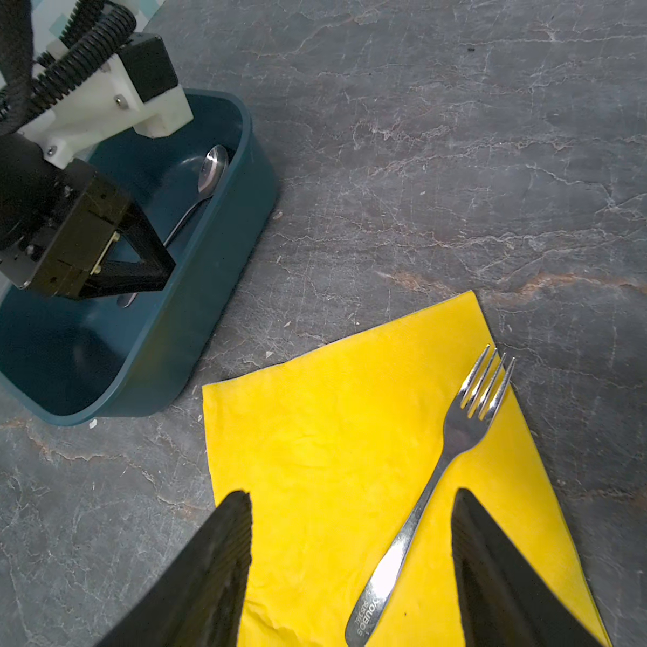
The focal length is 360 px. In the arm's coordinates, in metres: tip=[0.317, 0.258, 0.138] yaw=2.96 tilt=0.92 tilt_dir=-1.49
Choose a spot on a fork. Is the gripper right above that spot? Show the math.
Fork: at (472, 412)
Spot straight below the gripper: (417, 496)
Error right in the image ~ 0.035 m
Error up in the image ~ 0.041 m
Image right, in the arm's axes = (cos(yaw), sin(yaw)) = (cos(2.96), sin(2.96)) = (-0.984, 0.181)
Image up, in the arm's axes = (-sin(yaw), cos(yaw)) = (-0.181, -0.984)
Move = error right * image right + error up * image up = 0.035 * (-0.984, 0.181) + 0.041 * (-0.181, -0.984) = (-0.042, -0.034) m
Goal = tip + move = (0.317, 0.258) + (-0.042, -0.034) = (0.275, 0.224) m
Length of the move = sqrt((-0.042)**2 + (-0.034)**2) = 0.054 m
Lined up (within 0.02 m)? 0.054 >= 0.02, so no
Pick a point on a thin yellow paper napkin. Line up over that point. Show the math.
Thin yellow paper napkin: at (324, 429)
Spot straight below the gripper: (417, 496)
Error right in the image ~ -0.057 m
Error up in the image ~ 0.036 m
Image right, in the arm's axes = (cos(yaw), sin(yaw)) = (cos(2.96), sin(2.96)) = (-0.984, 0.181)
Image up, in the arm's axes = (-sin(yaw), cos(yaw)) = (-0.181, -0.984)
Move = error right * image right + error up * image up = -0.057 * (-0.984, 0.181) + 0.036 * (-0.181, -0.984) = (0.050, -0.046) m
Goal = tip + move = (0.317, 0.258) + (0.050, -0.046) = (0.367, 0.212) m
Length of the move = sqrt(0.050**2 + (-0.046)**2) = 0.068 m
Lined up before the move (within 0.02 m)? 0.068 >= 0.02, so no
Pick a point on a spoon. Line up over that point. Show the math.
Spoon: at (216, 160)
Spot straight below the gripper: (417, 496)
Error right in the image ~ -0.158 m
Error up in the image ~ 0.259 m
Image right, in the arm's axes = (cos(yaw), sin(yaw)) = (cos(2.96), sin(2.96)) = (-0.984, 0.181)
Image up, in the arm's axes = (-sin(yaw), cos(yaw)) = (-0.181, -0.984)
Move = error right * image right + error up * image up = -0.158 * (-0.984, 0.181) + 0.259 * (-0.181, -0.984) = (0.109, -0.283) m
Goal = tip + move = (0.317, 0.258) + (0.109, -0.283) = (0.426, -0.025) m
Length of the move = sqrt(0.109**2 + (-0.283)**2) = 0.303 m
Lined up before the move (within 0.02 m)? 0.303 >= 0.02, so no
